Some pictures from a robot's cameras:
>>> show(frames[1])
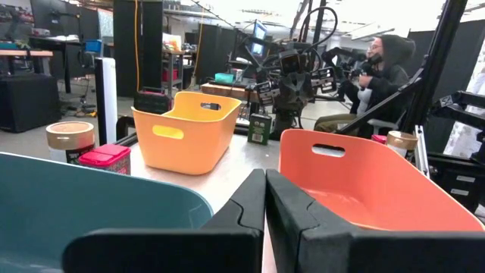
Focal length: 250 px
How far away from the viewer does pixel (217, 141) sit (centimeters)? 48.3 cm.
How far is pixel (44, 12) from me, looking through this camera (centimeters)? 355.9 cm.
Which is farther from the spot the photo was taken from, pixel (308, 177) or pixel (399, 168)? Pixel (308, 177).
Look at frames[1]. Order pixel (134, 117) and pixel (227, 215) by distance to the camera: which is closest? Pixel (227, 215).
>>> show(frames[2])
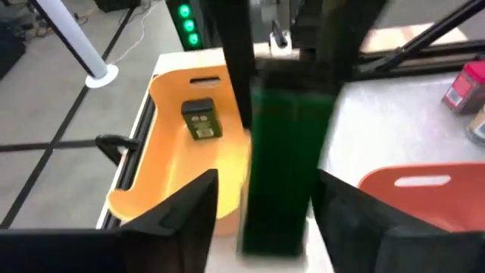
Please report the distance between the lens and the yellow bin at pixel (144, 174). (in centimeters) 39.9 cm.
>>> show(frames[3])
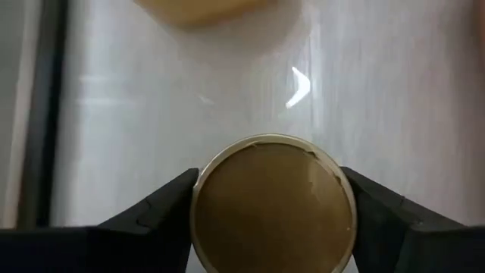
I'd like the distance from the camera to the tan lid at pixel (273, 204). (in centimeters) 8.5 cm.
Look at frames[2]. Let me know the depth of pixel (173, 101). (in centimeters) 47.8 cm.
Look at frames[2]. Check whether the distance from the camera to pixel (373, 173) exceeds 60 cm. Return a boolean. False
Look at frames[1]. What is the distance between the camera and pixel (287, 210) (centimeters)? 7.0 cm.
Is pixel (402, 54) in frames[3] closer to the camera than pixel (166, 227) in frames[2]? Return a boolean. False
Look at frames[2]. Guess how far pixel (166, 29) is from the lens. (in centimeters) 261.6 cm.
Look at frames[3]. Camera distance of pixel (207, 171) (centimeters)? 8.7 cm.
